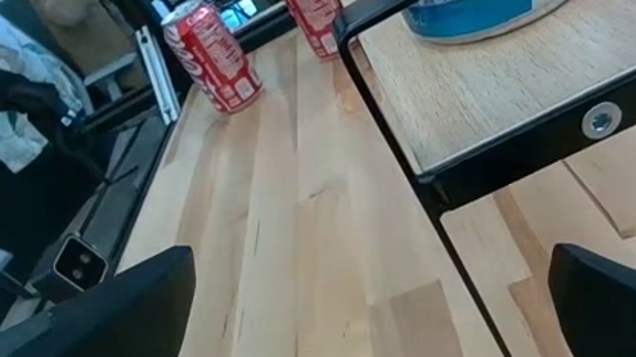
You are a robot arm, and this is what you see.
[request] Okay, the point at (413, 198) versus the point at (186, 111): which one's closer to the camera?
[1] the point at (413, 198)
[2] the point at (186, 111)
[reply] [1] the point at (413, 198)
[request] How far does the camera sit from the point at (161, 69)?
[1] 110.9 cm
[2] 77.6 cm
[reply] [2] 77.6 cm
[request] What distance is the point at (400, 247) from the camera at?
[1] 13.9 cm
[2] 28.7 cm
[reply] [2] 28.7 cm
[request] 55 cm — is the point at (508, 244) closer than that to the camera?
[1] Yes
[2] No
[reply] [1] Yes
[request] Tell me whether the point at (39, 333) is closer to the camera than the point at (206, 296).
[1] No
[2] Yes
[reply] [2] Yes
